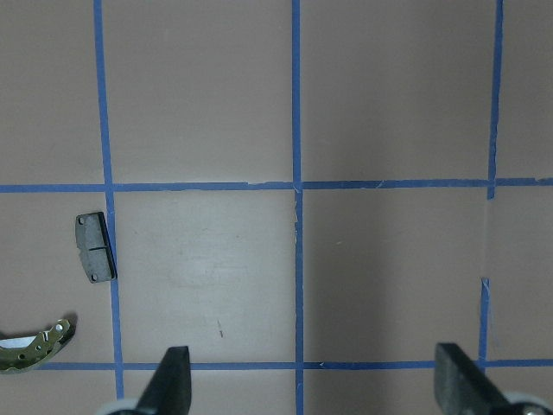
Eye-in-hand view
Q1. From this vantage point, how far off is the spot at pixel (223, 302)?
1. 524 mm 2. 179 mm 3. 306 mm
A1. 1

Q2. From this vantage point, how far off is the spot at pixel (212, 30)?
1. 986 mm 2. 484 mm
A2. 2

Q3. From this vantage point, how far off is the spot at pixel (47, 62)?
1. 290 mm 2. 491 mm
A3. 2

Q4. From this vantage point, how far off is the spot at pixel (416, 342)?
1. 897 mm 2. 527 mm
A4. 2

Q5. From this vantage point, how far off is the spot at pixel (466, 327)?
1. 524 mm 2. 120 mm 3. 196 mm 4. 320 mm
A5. 1

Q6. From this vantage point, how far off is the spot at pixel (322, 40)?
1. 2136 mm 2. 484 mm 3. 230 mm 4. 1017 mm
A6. 2

